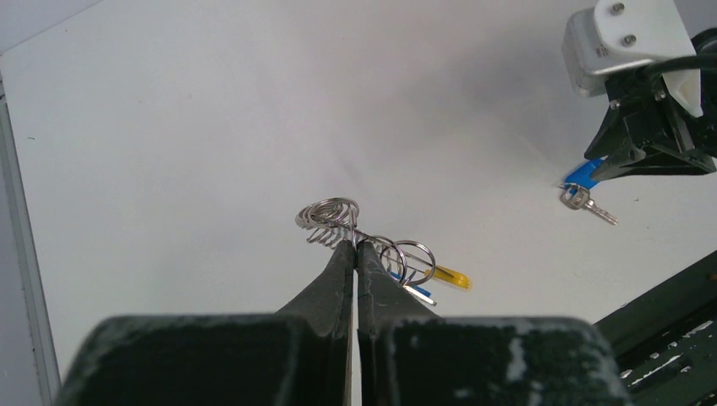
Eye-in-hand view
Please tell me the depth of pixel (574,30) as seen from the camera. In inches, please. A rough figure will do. 8 in.
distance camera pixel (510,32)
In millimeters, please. Around 422 mm.
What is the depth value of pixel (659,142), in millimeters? 213 mm from the camera.
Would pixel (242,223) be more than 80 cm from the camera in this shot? no
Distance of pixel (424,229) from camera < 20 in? yes
